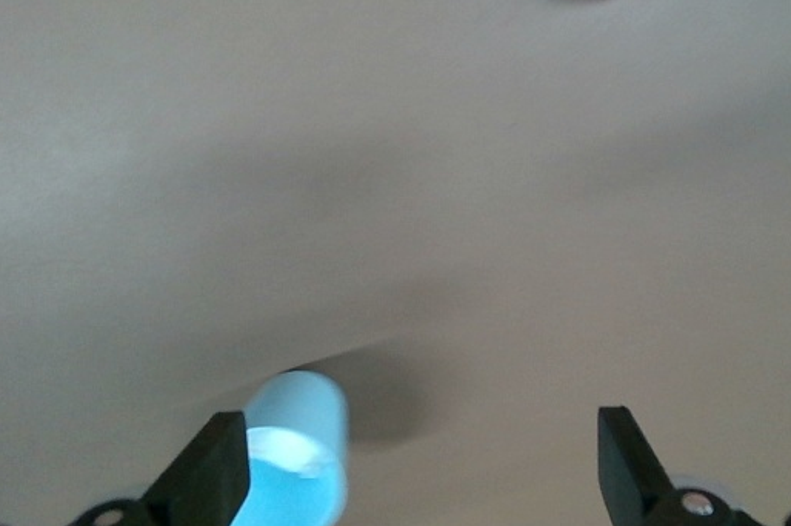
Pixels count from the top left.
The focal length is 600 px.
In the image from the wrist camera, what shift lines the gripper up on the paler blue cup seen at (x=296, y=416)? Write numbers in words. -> eighty-three millimetres to the left; eighty-one millimetres down
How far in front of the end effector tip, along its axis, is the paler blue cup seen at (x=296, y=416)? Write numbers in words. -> one hundred sixty-two millimetres
